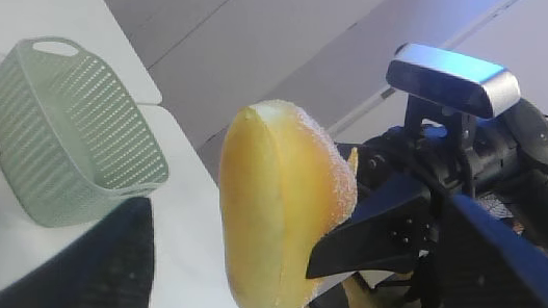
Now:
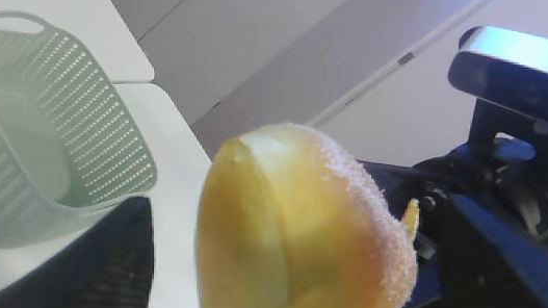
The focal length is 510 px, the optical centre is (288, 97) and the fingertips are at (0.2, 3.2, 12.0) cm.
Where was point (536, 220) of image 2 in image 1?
[444, 175]
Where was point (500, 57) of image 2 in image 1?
[417, 63]
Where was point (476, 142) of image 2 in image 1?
[409, 126]
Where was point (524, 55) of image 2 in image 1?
[431, 61]
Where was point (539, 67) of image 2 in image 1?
[440, 69]
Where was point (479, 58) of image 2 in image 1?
[405, 65]
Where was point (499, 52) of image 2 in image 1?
[417, 60]
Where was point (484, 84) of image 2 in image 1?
[409, 83]
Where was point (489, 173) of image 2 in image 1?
[412, 143]
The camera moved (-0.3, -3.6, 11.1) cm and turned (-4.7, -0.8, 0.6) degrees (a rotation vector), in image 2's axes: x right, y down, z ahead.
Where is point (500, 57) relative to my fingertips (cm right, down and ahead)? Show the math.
Same point in image 1: (417, 63)
Lens distortion: small
Without the rotation = (417, 63) rotated by (4.7, 0.8, -0.6) degrees = (425, 19)
Shift in x = 425 − 500 = -75 px
Pixels from centre = 425 − 288 = 137 px
Depth = (focal length × move right − pixels from centre × move ahead) ÷ shift = (510 × (-0.3) − 137 × 11.1) ÷ (-75) = (-153 − 1520.7) ÷ (-75) = -1673.7 ÷ (-75) = 22.3 cm
Right of the camera = (x − centre x) × depth ÷ focal length = (500 − 288) × 22.3 ÷ 510 = 9.3 cm
Down from the camera = (y − centre y) × depth ÷ focal length = (57 − 97) × 22.3 ÷ 510 = -1.7 cm
Offset = (right, down, depth) − fingertips = (9.3, -1.7, 22.3) − (0.2, 3.2, 12.0) = (9.1, -4.9, 10.3) cm
Is that point where the fingertips would close? no
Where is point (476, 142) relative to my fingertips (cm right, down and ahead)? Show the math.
Same point in image 1: (409, 126)
Lens distortion: small
Without the rotation = (409, 126) rotated by (4.7, 0.8, -0.6) degrees = (416, 83)
Shift in x = 416 − 476 = -60 px
Pixels from centre = 416 − 288 = 128 px
Depth = (focal length × move right − pixels from centre × move ahead) ÷ shift = (510 × (-0.3) − 128 × 11.1) ÷ (-60) = (-153 − 1420.8) ÷ (-60) = -1573.8 ÷ (-60) = 26.2 cm
Right of the camera = (x − centre x) × depth ÷ focal length = (476 − 288) × 26.2 ÷ 510 = 9.7 cm
Down from the camera = (y − centre y) × depth ÷ focal length = (142 − 97) × 26.2 ÷ 510 = 2.3 cm
Offset = (right, down, depth) − fingertips = (9.7, 2.3, 26.2) − (0.2, 3.2, 12.0) = (9.5, -0.9, 14.2) cm
Is that point where the fingertips would close? no
